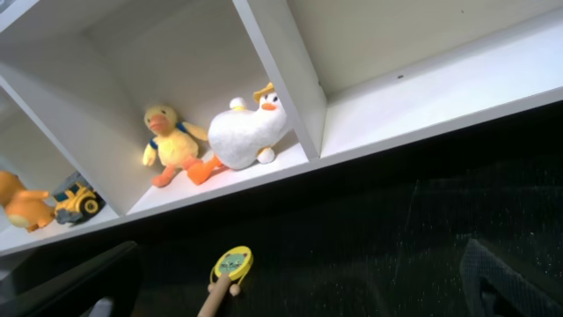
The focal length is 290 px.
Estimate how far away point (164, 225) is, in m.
0.55
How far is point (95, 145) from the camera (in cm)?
42.2
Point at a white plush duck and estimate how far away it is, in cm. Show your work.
Position in the image: (247, 131)
Edges: (223, 112), (247, 166)
Size in pixels = √((247 − 223)² + (166 − 112)²) = 59 px
True size ≈ 7.4 cm
Distance = focal length × true size ÷ size in pixels = 290 × 7.4 ÷ 59 = 36.4 cm
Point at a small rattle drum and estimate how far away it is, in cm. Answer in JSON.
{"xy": [231, 269], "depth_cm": 34.2}
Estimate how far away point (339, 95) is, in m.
0.45
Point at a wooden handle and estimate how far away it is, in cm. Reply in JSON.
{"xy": [212, 304], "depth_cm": 30.7}
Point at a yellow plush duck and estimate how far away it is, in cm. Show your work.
Position in the image: (172, 143)
Edges: (147, 145), (198, 147)
Size in pixels = √((198 − 147)² + (147 − 145)²) = 51 px
True size ≈ 8.3 cm
Distance = focal length × true size ÷ size in pixels = 290 × 8.3 ÷ 51 = 47.2 cm
